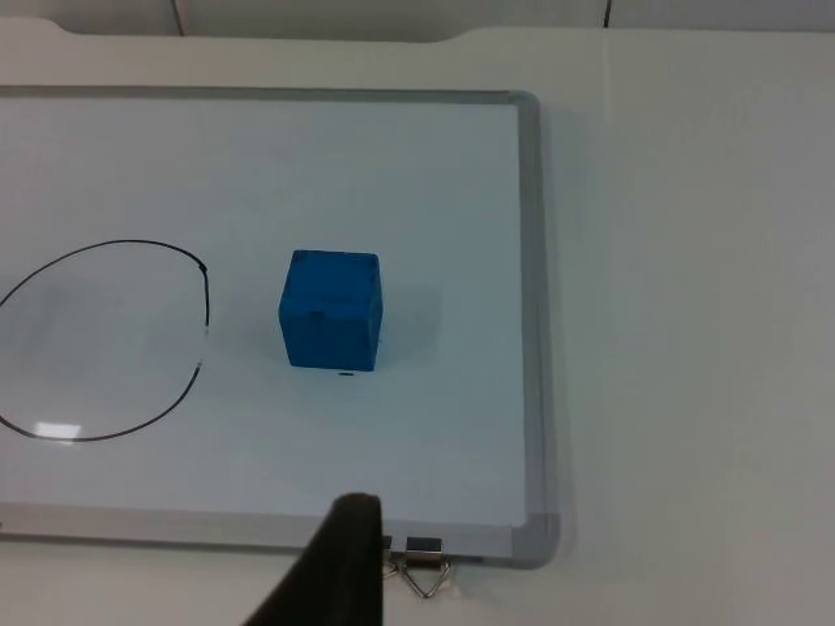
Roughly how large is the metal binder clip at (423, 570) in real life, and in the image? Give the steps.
Real size ≈ 2.7 cm
Endpoints: (417, 595), (433, 538)
Apparent size = √((433 - 417)² + (595 - 538)²) = 59 px
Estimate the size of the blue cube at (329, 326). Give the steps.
Real size ≈ 6.8 cm
Endpoints: (327, 368), (334, 251)
Apparent size = √((334 - 327)² + (368 - 251)²) = 117 px
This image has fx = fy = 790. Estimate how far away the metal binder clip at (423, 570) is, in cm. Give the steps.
Depth = focal length · real size / apparent size = 790 · 2.7 / 59 = 36.2 cm
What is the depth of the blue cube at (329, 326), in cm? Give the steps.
Depth = focal length · real size / apparent size = 790 · 6.8 / 117 = 45.9 cm
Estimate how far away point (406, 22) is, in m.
0.726
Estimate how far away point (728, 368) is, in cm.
46.0
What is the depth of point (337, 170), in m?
0.578
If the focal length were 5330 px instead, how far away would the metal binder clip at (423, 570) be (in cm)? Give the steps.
Depth = focal length · real size / apparent size = 5330 · 2.7 / 59 = 243.9 cm
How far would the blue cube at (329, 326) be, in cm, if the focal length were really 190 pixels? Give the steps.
Depth = focal length · real size / apparent size = 190 · 6.8 / 117 = 11.0 cm
